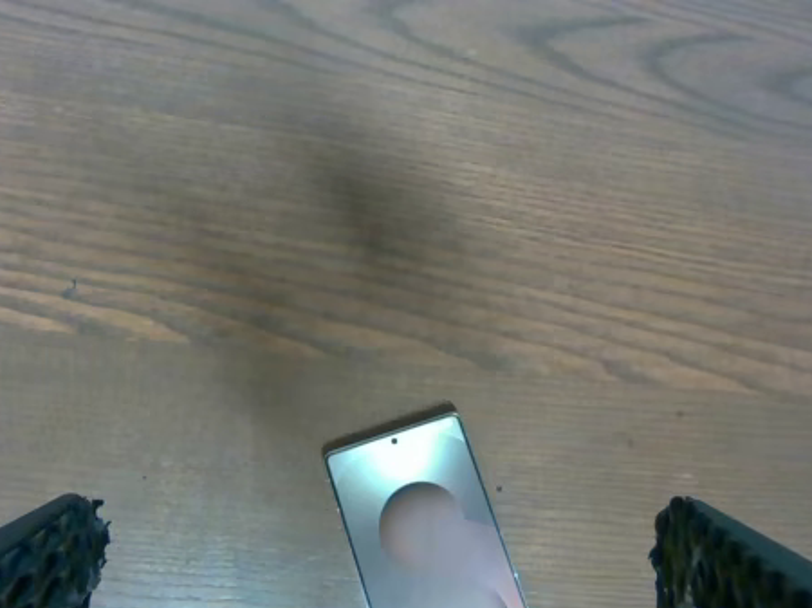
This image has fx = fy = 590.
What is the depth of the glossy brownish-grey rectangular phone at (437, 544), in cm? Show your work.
Actual size ~ 7.4 cm
Opposite edges: (360, 570), (497, 525)
Size in the image = sqrt((497 - 360)**2 + (570 - 525)**2) = 144 px
Depth = focal length * actual size / size in the image = 590 * 7.4 / 144 = 30.3 cm
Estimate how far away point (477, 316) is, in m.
0.35
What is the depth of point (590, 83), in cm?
41.5
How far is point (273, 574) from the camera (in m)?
0.29
